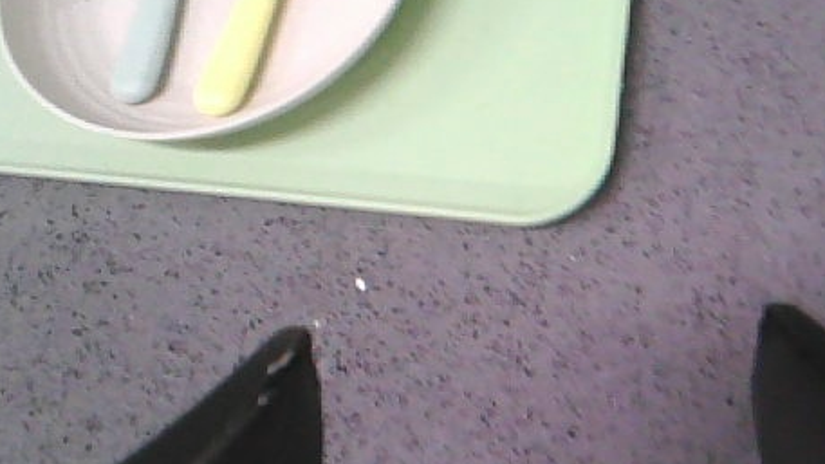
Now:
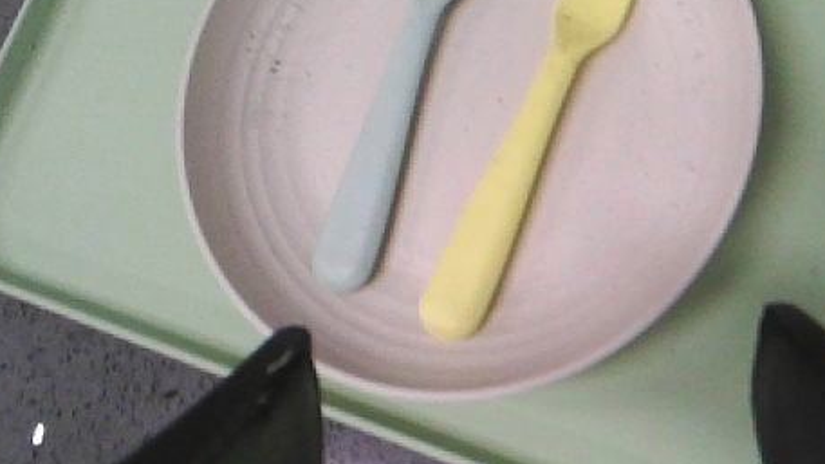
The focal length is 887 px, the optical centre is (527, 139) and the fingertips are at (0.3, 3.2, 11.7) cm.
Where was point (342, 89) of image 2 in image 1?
out of view
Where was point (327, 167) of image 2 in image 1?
[119, 26]
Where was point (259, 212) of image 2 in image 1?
[68, 65]
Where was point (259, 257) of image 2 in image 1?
[66, 88]
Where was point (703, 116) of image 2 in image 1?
out of view
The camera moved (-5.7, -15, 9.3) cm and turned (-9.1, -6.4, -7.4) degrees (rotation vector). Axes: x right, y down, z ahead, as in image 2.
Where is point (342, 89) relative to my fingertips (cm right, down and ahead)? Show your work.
Same point in image 1: out of view, so can't triangulate
Depth by eye ~ 34.1 cm
Right of the camera = (x - centre x) * depth / focal length = (342 - 527) * 34.1 / 887 = -7.1 cm
Down from the camera = (y - centre y) * depth / focal length = (89 - 139) * 34.1 / 887 = -1.9 cm
From the fingertips = (right, down, depth) - fingertips = (-7.1, -1.9, 34.1) - (0.3, 3.2, 11.7) = (-7.4, -5.1, 22.4) cm
Is that point where the fingertips would close? no
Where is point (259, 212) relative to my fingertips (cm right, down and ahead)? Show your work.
Same point in image 1: (68, 65)
Lens distortion: small
Without the rotation = (68, 65) rotated by (9.1, 6.4, 7.4) degrees = (197, -124)
Disparity in y = -124 - 212 = -336 px
Pixels from centre = -124 - 139 = -263 px
Depth = (focal length * move down - pixels from centre * move ahead) / disparity = (887 * (-15) - (-263) * 9.3) / (-336) = (-13305 - (-2445.9)) / (-336) = -10859.1 / (-336) = 32.3 cm
Right of the camera = (x - centre x) * depth / focal length = (259 - 527) * 32.3 / 887 = -9.8 cm
Down from the camera = (y - centre y) * depth / focal length = (212 - 139) * 32.3 / 887 = 2.7 cm
From the fingertips = (right, down, depth) - fingertips = (-9.8, 2.7, 32.3) - (0.3, 3.2, 11.7) = (-10.1, -0.5, 20.6) cm
Is that point where the fingertips would close? no
